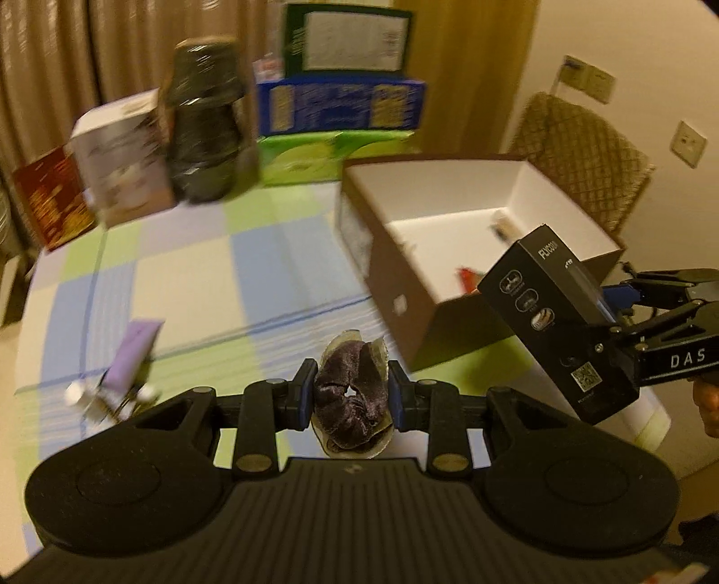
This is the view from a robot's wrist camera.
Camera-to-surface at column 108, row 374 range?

25.2 cm.

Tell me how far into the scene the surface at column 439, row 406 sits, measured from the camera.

8.6 cm.

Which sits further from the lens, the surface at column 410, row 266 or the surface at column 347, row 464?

The surface at column 410, row 266.

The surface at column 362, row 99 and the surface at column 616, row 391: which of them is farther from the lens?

The surface at column 362, row 99.

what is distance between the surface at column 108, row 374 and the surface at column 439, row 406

31.3 cm.

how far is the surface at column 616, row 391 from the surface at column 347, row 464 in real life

19.7 cm.

